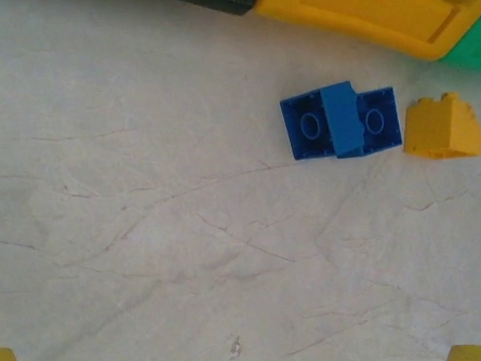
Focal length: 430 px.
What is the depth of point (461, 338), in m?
0.30
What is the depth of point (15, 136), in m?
0.16
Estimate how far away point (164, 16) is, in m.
0.19
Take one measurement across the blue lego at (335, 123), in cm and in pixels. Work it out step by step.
Real span: about 6.1 cm
Edges: (289, 135), (396, 108)
Apparent span = sqrt((396 - 289)^2 + (135 - 108)^2) = 110 px
